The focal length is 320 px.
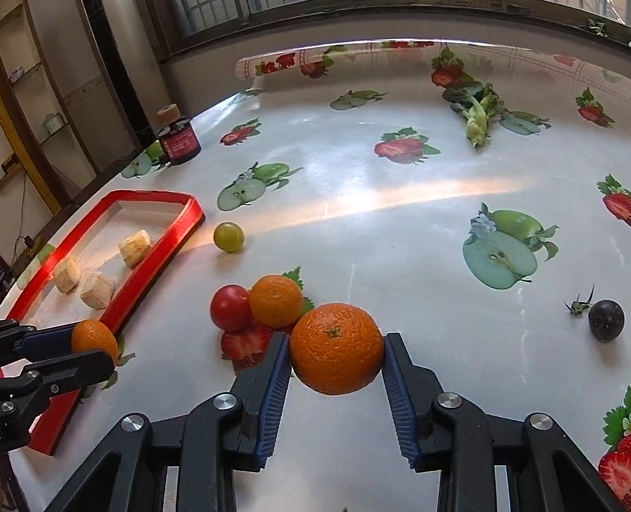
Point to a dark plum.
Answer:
(607, 320)

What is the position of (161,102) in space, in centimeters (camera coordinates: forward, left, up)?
(171.1, 101.5, 99.8)

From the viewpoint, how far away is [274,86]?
0.603 m

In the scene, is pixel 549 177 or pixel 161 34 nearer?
pixel 549 177

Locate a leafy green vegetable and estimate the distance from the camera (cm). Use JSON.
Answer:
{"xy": [475, 112], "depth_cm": 33.0}

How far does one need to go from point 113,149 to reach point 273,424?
238.0cm

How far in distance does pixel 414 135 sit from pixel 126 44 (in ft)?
6.389

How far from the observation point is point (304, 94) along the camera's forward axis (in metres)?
0.547

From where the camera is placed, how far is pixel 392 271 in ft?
0.737

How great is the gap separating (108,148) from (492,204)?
2331mm

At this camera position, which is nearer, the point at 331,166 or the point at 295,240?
the point at 295,240

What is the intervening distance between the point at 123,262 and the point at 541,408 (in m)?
0.392

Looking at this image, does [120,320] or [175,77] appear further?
[175,77]

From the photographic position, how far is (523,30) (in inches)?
28.96

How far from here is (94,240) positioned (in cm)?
36.2

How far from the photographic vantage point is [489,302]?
0.617 ft

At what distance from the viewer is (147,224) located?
0.347 m

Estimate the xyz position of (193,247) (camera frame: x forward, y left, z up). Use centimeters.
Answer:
(29.6, 12.1, 0.9)

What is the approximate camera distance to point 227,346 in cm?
21.1
